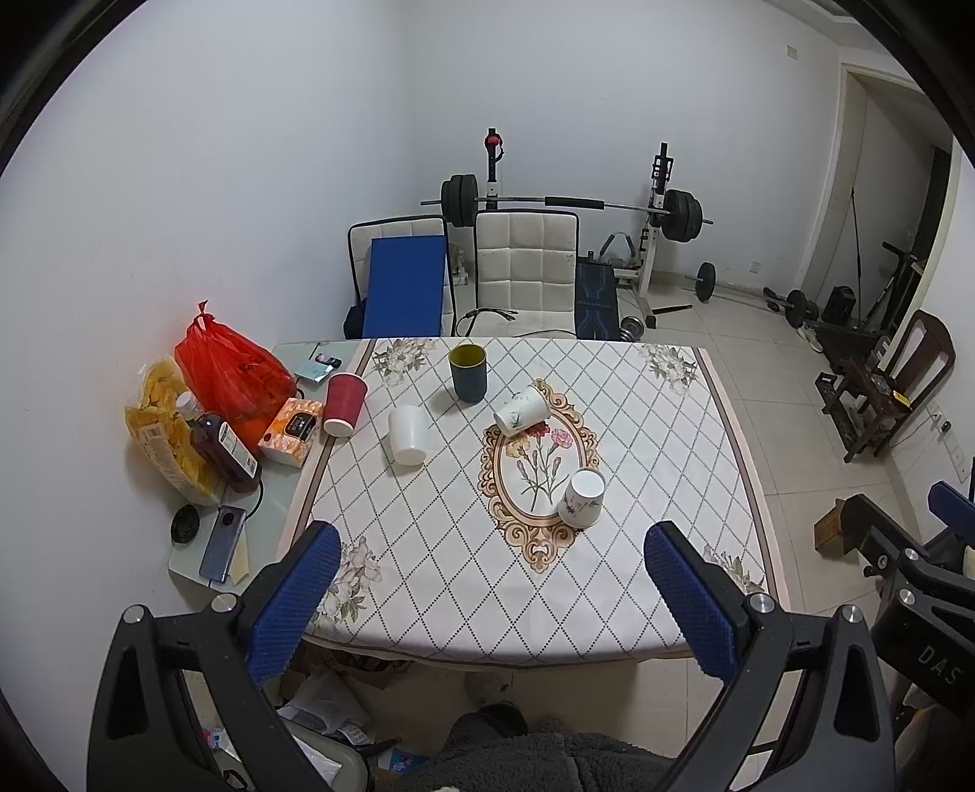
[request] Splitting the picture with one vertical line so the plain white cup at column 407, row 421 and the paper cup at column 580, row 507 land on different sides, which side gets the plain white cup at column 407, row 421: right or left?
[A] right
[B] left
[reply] B
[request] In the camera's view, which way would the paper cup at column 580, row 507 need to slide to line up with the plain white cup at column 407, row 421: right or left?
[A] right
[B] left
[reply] B
